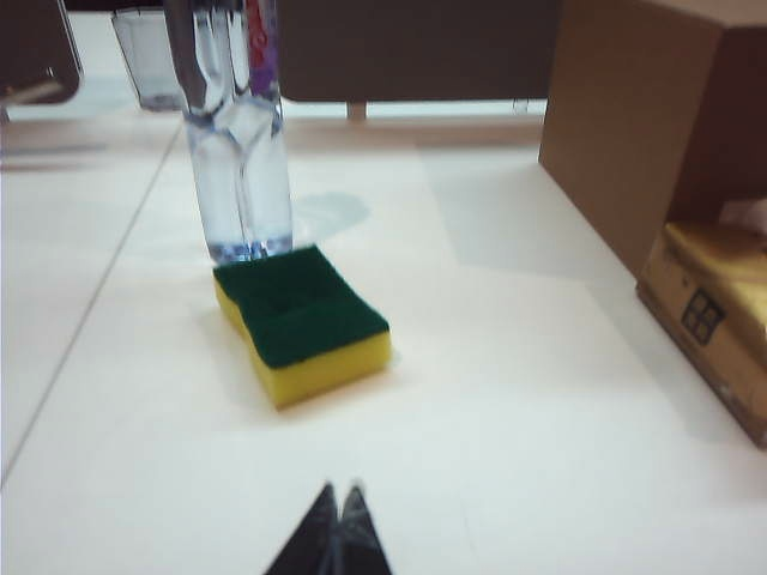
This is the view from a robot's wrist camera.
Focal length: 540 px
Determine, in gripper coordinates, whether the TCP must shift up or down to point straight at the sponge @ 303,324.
It's down in the gripper's frame.

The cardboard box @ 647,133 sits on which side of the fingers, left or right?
The answer is right.

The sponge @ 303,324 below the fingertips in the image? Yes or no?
No.

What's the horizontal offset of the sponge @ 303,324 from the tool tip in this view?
Around 4.1 cm to the left.

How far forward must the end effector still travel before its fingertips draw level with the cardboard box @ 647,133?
30.6 cm in the pointing direction.

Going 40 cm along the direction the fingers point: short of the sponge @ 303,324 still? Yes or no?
No

